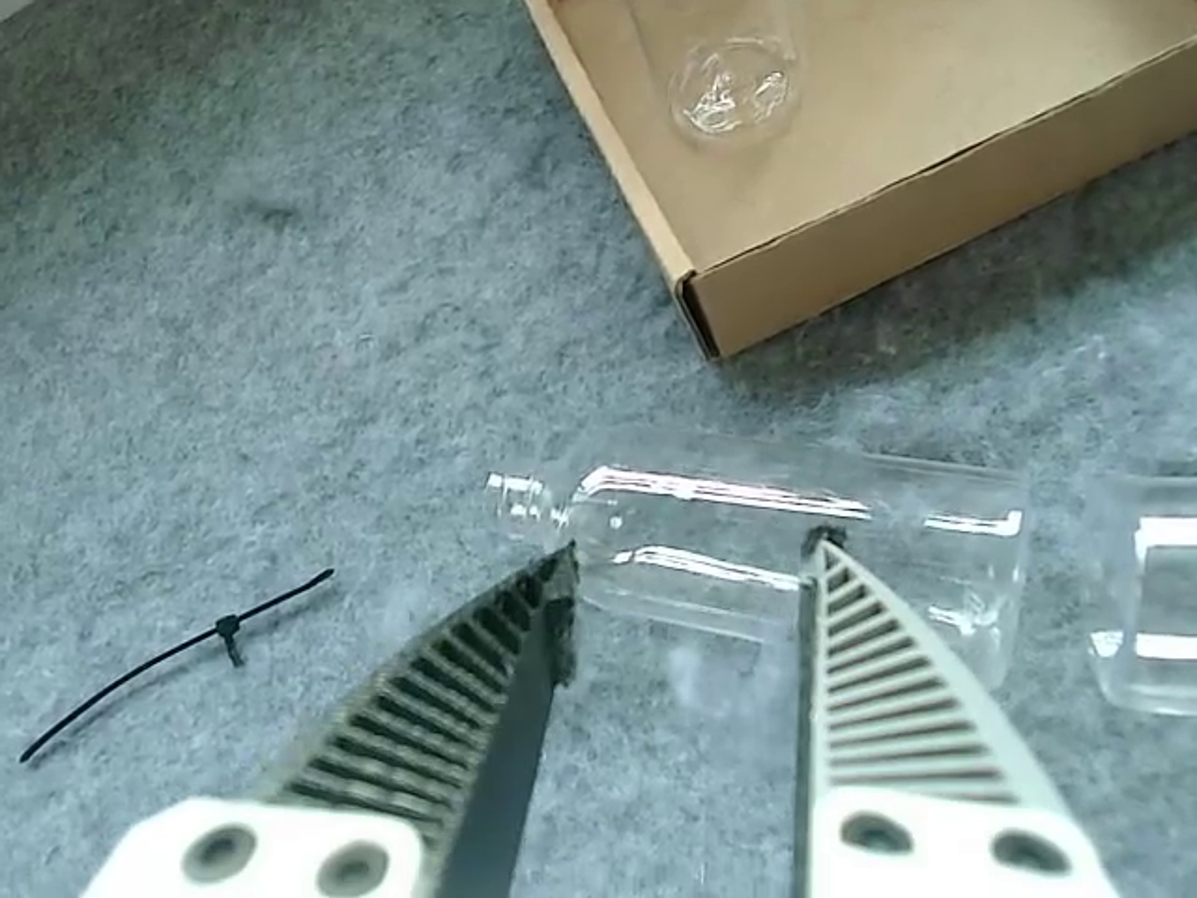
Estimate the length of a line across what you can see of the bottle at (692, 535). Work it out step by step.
Actual size ≈ 12.4 cm
Edges: (492, 508), (1022, 581)
Apparent size = √((1022 - 492)² + (581 - 508)²) = 535 px
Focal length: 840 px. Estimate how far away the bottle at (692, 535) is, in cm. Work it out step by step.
Distance = focal length · actual size / apparent size = 840 · 12.4 / 535 = 19.5 cm
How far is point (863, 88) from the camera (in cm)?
22.5
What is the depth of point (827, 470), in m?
0.20
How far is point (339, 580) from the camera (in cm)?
22.9
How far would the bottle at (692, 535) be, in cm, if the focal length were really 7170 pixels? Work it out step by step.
Distance = focal length · actual size / apparent size = 7170 · 12.4 / 535 = 166.2 cm
